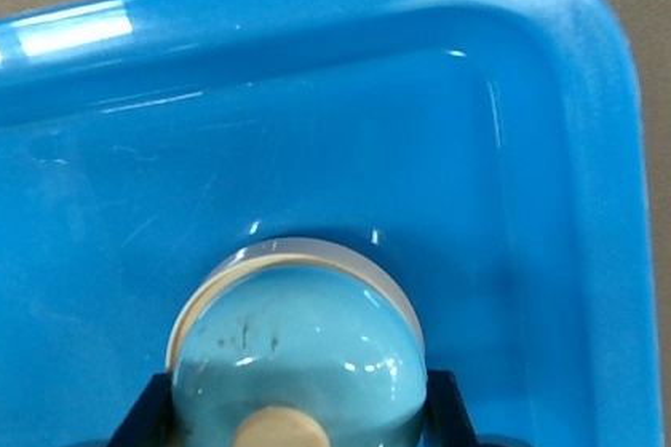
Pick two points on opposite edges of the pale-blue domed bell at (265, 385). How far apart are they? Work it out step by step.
Physical size ≈ 5.3 cm
Endpoints: (173, 402), (423, 358)
Size in pixels = √((423 - 173)² + (402 - 358)²) = 254 px
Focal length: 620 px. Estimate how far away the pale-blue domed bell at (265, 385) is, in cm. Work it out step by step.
Distance = focal length × physical size / size in pixels = 620 × 5.3 / 254 = 12.9 cm
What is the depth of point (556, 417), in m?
0.159
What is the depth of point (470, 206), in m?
0.155
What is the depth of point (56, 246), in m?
0.170
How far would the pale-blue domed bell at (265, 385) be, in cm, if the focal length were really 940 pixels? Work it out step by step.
Distance = focal length × physical size / size in pixels = 940 × 5.3 / 254 = 19.6 cm
